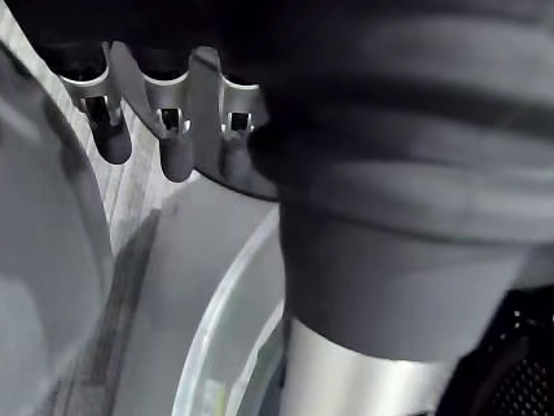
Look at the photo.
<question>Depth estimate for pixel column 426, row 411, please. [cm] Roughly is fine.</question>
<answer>8 cm</answer>
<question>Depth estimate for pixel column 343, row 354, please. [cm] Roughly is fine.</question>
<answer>8 cm</answer>
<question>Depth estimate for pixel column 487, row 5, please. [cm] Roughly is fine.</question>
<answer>4 cm</answer>
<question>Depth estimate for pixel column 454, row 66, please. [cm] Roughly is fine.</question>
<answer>5 cm</answer>
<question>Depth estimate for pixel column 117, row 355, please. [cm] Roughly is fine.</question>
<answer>50 cm</answer>
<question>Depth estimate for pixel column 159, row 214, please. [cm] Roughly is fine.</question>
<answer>58 cm</answer>
